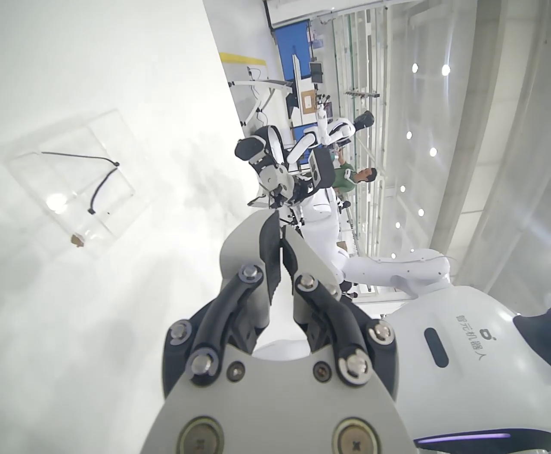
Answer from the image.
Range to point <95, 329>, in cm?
18.7 cm

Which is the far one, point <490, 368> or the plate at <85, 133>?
Point <490, 368>

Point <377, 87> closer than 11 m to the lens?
Yep

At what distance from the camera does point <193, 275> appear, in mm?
343 mm

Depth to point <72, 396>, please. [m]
0.156 m

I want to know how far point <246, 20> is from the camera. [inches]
110.8 in

